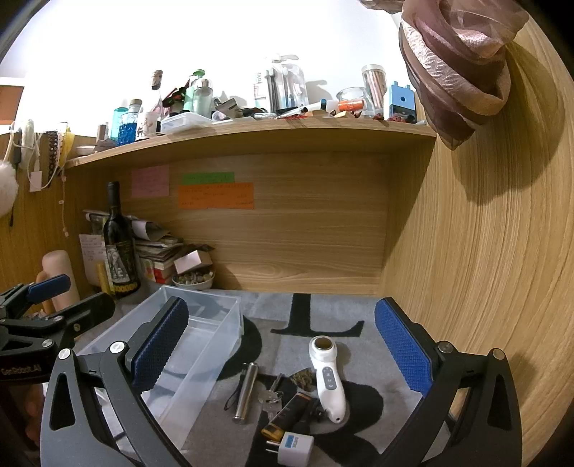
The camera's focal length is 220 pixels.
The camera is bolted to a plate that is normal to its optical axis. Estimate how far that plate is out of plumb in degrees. 13
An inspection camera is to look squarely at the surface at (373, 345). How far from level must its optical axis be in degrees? 90
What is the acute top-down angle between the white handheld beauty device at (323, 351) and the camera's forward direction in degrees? 6
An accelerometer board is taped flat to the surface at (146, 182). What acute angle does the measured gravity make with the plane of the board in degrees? 0
